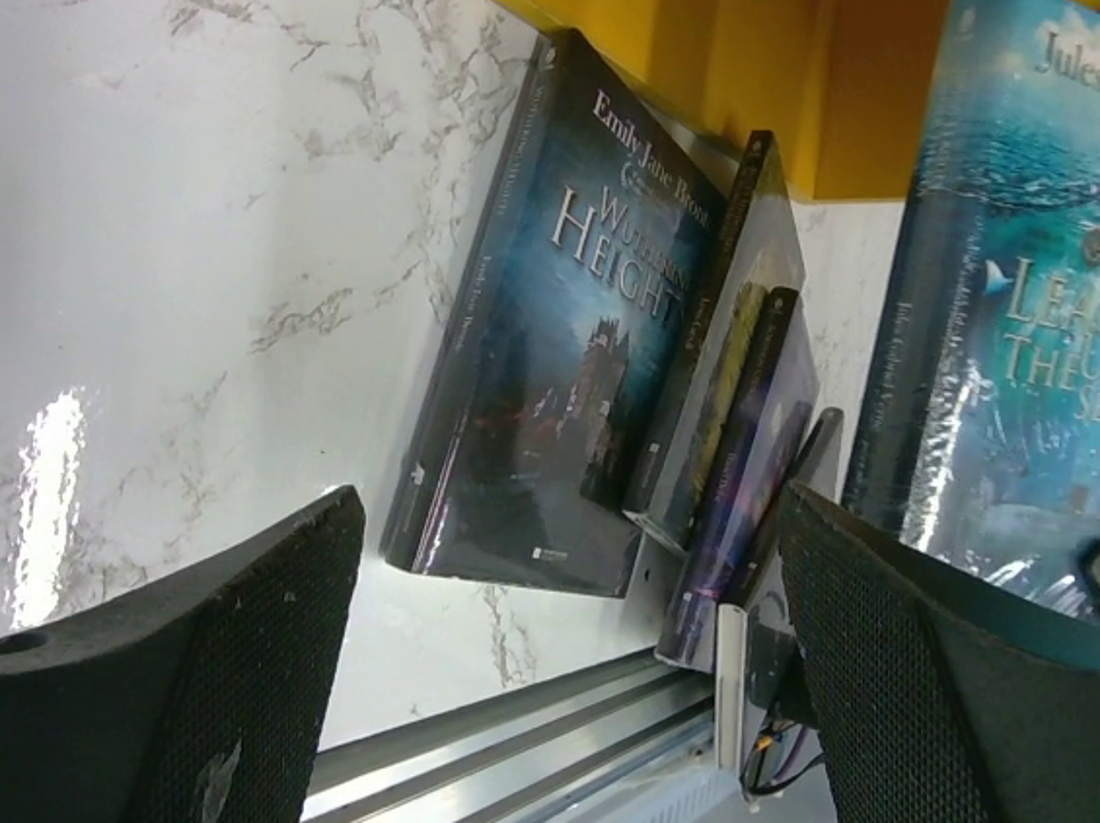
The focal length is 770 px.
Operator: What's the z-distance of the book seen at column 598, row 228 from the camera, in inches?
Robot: It's 12.7 in away.
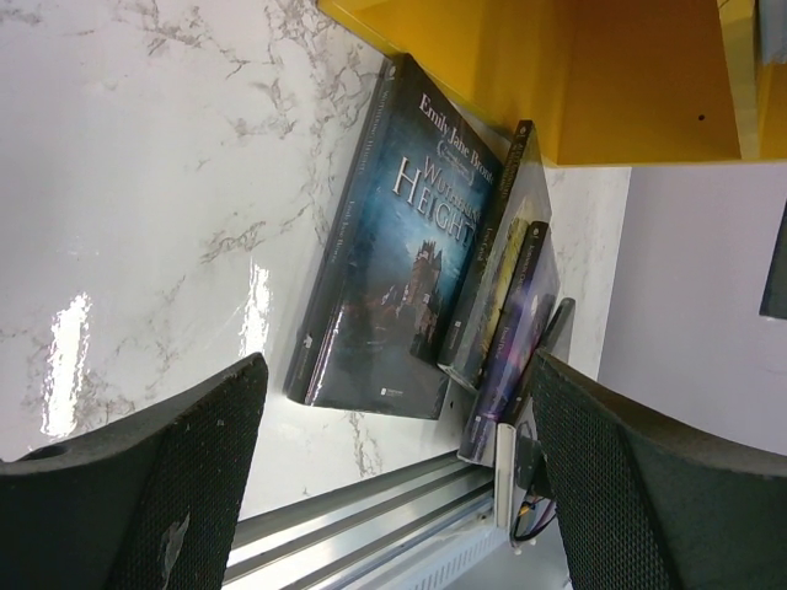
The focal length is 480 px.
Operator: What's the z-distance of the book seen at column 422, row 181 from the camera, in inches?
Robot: It's 12.4 in away.
